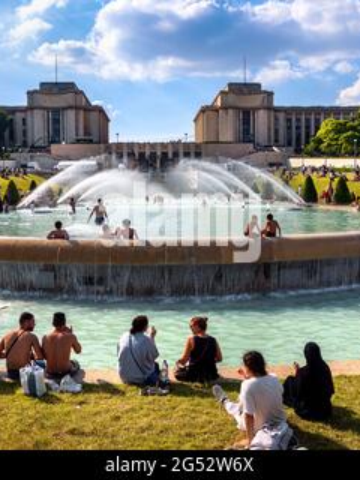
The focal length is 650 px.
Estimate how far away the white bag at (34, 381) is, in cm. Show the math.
Endpoints: (33, 362), (33, 396)
True size ~ 36.4 cm
Size in the image = 396 - 362 = 34 px
Depth = focal length * true size / size in the image = 650 * 36.4 / 34 = 695.9 cm
